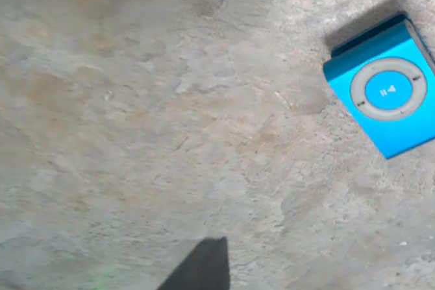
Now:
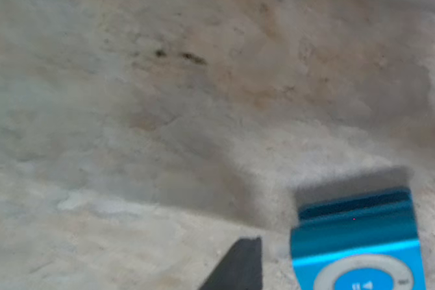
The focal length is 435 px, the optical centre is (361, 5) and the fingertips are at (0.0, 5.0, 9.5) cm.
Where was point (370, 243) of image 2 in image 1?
[380, 51]
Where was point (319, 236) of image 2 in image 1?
[344, 61]
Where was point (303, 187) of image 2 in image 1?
[328, 33]
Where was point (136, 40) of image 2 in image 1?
out of view
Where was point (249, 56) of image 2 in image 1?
out of view
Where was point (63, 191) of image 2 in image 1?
[176, 77]
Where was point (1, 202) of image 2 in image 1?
[143, 96]
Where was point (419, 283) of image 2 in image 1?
[430, 77]
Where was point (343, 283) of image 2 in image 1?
[372, 90]
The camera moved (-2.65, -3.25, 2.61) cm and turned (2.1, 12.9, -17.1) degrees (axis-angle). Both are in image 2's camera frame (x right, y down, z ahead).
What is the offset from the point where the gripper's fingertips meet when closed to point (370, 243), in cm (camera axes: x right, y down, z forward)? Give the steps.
Match in image 1: (380, 51)
Lens distortion: small
Corrected for the turn = (380, 51) rotated by (-2.1, -12.9, 17.1) degrees = (265, 57)
Disparity in y = 57 - 243 = -186 px
Pixels from centre = 57 - 5 = 52 px
Depth = (focal length * move down - pixels from centre * move ahead) / disparity = (435 * (-3.25) - 52 * 2.61) / (-186) = (-1413.75 - 135.72) / (-186) = -1549.47 / (-186) = 8.3 cm
Right of the camera ≈ 0.2 cm
Down from the camera ≈ 4.3 cm
From the fingertips = (right, down, depth) - fingertips = (0.2, 4.3, 8.3) - (0.0, 5.0, 9.5) = (0.2, -0.7, -1.2) cm
Between the fingers? maybe
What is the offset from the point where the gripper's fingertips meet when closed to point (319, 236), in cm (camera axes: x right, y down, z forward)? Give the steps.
Match in image 1: (344, 61)
Lens distortion: small
Corrected for the turn = (344, 61) rotated by (-2.1, -12.9, 17.1) degrees = (225, 57)
Disparity in y = 57 - 236 = -179 px
Pixels from centre = 57 - 5 = 52 px
Depth = (focal length * move down - pixels from centre * move ahead) / disparity = (435 * (-3.25) - 52 * 2.61) / (-179) = (-1413.75 - 135.72) / (-179) = -1549.47 / (-179) = 8.7 cm
Right of the camera ≈ -0.8 cm
Down from the camera ≈ 4.3 cm
From the fingertips = (right, down, depth) - fingertips = (-0.8, 4.3, 8.7) - (0.0, 5.0, 9.5) = (-0.8, -0.7, -0.8) cm
Between the fingers? maybe
